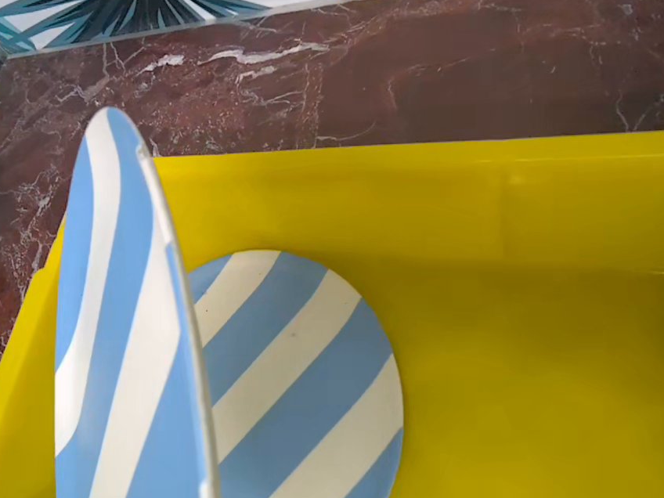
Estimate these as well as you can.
spatial distance the spot at pixel (361, 83) to the spot at pixel (397, 108) (inches):
1.6
the spot at pixel (129, 65) depth (from camera) (inches):
21.0
depth difference (the spot at pixel (200, 4) farther than the spot at pixel (568, 351)) (inches):
9.1
distance from the spot at pixel (652, 445) to the spot at pixel (200, 4) (inches):
19.5
farther one between the spot at pixel (620, 164) and the spot at pixel (397, 108):
spot at pixel (397, 108)
depth at the spot at pixel (652, 445) (inches):
11.0
the spot at pixel (361, 83) depth (from camera) (inches):
16.8
